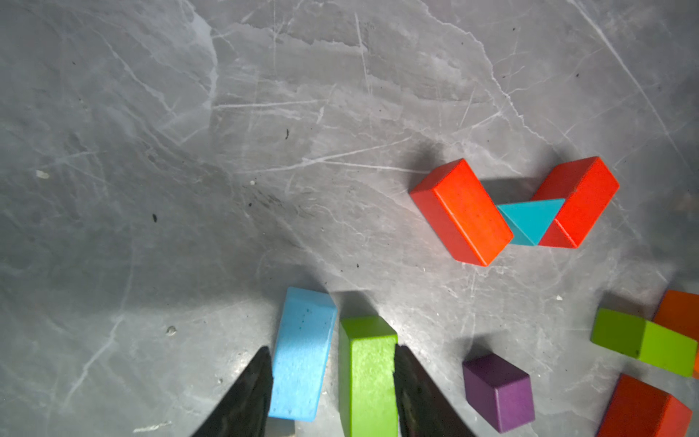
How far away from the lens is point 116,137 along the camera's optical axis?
137 millimetres

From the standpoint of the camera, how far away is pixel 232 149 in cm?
15.0

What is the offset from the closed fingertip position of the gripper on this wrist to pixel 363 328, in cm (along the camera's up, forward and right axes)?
(-1.1, 5.2, 1.3)

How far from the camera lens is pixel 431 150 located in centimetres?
17.8

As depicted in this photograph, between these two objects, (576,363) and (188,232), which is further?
(576,363)

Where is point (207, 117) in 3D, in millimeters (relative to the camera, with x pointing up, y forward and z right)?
(58, 147, -80)

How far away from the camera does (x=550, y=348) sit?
0.653 feet

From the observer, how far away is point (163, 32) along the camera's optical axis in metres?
0.143

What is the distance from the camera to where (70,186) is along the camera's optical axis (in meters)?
0.132

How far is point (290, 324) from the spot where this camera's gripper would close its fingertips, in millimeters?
43

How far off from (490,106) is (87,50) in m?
0.262

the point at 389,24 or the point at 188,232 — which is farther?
the point at 389,24

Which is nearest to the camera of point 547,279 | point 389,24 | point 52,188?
point 52,188

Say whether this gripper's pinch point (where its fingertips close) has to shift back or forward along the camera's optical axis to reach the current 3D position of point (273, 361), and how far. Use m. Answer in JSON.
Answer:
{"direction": "forward", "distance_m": 0.032}

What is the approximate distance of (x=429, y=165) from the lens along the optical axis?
0.178m

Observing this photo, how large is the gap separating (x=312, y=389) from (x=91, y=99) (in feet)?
0.629

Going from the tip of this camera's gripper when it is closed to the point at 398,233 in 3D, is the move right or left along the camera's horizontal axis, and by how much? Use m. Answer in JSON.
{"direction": "right", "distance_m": 0.040}

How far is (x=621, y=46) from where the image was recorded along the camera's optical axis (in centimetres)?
22.0

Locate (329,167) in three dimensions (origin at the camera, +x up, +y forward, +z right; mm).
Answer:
(32, 162, -8)

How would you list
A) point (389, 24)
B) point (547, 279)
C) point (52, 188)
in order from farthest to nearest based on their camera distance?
point (547, 279) > point (389, 24) > point (52, 188)

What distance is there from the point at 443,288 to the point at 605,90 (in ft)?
0.732

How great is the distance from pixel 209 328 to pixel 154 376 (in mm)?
37

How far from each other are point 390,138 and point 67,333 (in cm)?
21.6

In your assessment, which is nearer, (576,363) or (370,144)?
(370,144)

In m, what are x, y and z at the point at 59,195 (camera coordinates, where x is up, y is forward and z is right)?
(0.012, 0.131, -0.152)

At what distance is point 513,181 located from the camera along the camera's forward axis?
0.193 m

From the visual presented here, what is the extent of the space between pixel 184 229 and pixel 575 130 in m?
0.307
